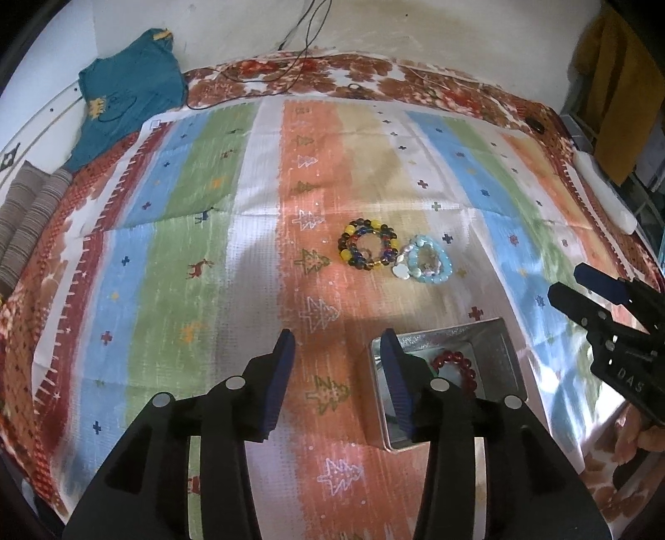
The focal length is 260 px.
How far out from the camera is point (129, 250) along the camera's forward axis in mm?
276

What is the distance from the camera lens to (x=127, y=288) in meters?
0.248

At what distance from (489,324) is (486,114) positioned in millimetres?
823

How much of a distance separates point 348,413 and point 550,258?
428 millimetres

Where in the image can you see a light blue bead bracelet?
(425,266)

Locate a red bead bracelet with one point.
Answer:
(458,362)

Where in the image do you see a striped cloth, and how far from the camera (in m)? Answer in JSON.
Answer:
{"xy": [199, 266], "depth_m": 0.276}

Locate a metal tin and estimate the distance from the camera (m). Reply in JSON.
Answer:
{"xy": [504, 340], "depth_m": 0.202}

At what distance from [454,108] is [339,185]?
607 millimetres

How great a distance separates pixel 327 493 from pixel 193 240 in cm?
32.3

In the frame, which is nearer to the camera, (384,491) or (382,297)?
(384,491)

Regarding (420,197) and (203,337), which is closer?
(203,337)

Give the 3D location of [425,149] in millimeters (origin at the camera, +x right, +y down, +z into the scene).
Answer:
(180, -252, 452)

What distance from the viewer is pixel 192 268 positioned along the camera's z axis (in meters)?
0.273

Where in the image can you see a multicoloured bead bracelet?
(368,249)

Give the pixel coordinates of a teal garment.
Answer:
(124,104)

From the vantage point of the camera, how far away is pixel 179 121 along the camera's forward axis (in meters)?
0.475

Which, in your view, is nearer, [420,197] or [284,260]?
[284,260]

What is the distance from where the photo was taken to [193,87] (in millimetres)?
540

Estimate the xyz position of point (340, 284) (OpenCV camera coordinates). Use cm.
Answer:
(0.3, 1.2, 28.6)

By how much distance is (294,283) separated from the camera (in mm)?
277

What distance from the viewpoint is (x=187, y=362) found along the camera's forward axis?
8.45 inches

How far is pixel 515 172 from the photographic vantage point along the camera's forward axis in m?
0.485
